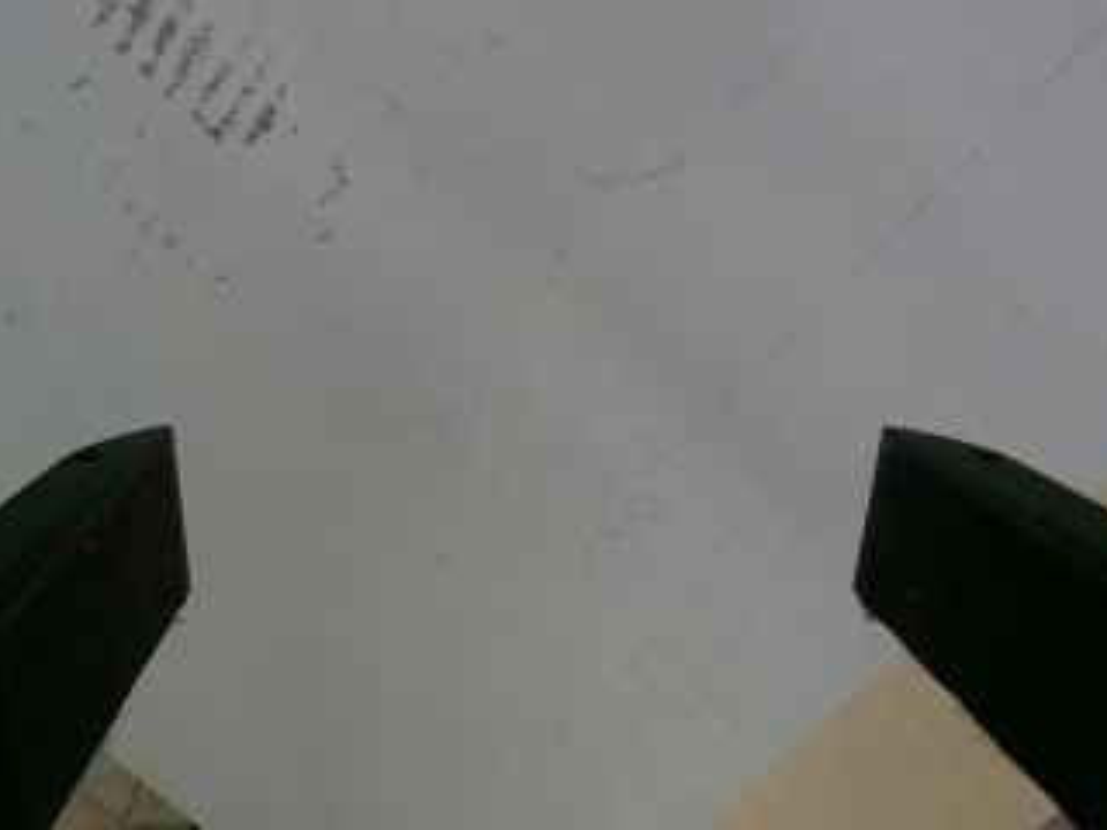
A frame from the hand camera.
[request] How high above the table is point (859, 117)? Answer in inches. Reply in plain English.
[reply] Its height is 0.0 inches.
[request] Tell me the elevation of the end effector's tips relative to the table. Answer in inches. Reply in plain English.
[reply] The tips are 6.6 inches up.
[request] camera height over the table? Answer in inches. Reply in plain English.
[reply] It's 10.9 inches up.
